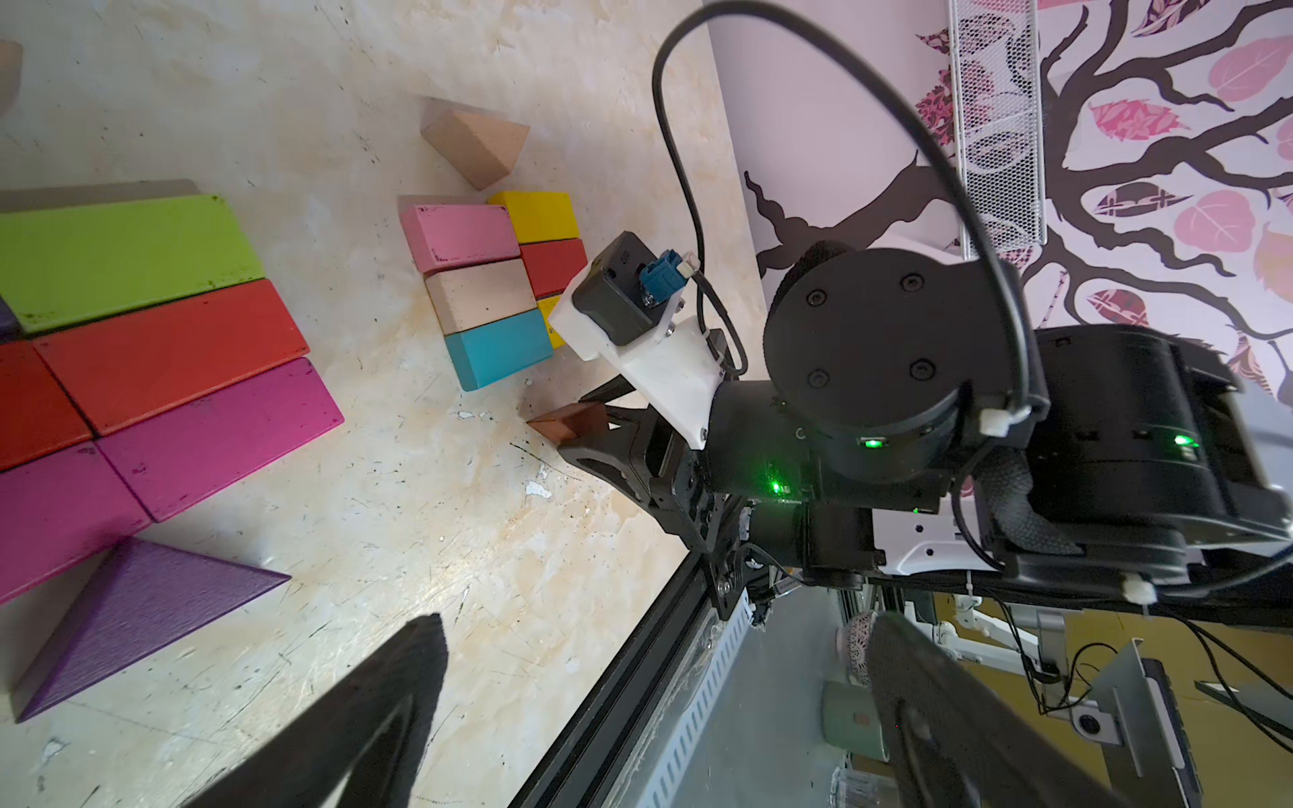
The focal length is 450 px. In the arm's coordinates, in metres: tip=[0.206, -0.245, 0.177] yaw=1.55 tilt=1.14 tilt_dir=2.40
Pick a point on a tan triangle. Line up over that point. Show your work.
Tan triangle: at (479, 143)
Where the gripper would land: (320, 588)
Offset right in the picture ≈ 0.025 m
Offset up in the picture ≈ 0.211 m
Picture right, in the arm's axes = (cos(yaw), sin(yaw)) = (cos(1.55), sin(1.55)) = (0.021, 1.000)
Picture up, in the arm's axes = (-sin(yaw), cos(yaw)) = (-1.000, 0.021)
Move = offset right * picture right + offset up * picture up = 0.025 * (0.021, 1.000) + 0.211 * (-1.000, 0.021) = (-0.210, 0.029) m
Target = tip + move = (0.206, -0.245) + (-0.210, 0.029) = (-0.004, -0.216) m
Length of the move = sqrt((-0.210)^2 + 0.029^2) = 0.212 m
Lined up to begin with (within 0.02 m)? 0.212 >= 0.02, so no
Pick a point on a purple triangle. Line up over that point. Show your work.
Purple triangle: at (139, 614)
Where the gripper would land: (320, 588)
Offset right in the picture ≈ -0.055 m
Offset up in the picture ≈ 0.001 m
Picture right, in the arm's axes = (cos(yaw), sin(yaw)) = (cos(1.55), sin(1.55)) = (0.021, 1.000)
Picture up, in the arm's axes = (-sin(yaw), cos(yaw)) = (-1.000, 0.021)
Move = offset right * picture right + offset up * picture up = -0.055 * (0.021, 1.000) + 0.001 * (-1.000, 0.021) = (-0.002, -0.055) m
Target = tip + move = (0.206, -0.245) + (-0.002, -0.055) = (0.204, -0.300) m
Length of the move = sqrt((-0.002)^2 + (-0.055)^2) = 0.055 m
Lined up to begin with (within 0.02 m)? 0.055 >= 0.02, so no
